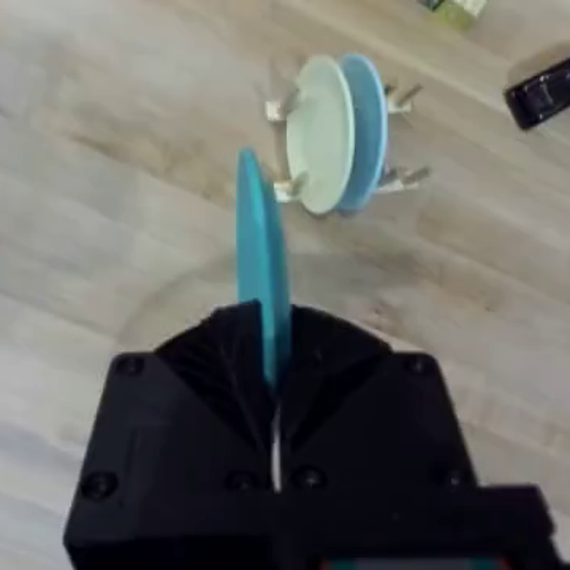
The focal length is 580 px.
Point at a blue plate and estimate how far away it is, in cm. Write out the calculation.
Position in the image: (361, 73)
Edge pixels: (361, 208), (365, 58)
Size in the image = √((365 - 361)² + (208 - 58)²) = 150 px
Actual size ≈ 10.4 cm
Distance = focal length × actual size / size in the image = 580 × 10.4 / 150 = 40.2 cm
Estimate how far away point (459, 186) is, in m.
0.519
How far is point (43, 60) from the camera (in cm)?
46.2
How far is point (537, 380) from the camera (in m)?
0.533
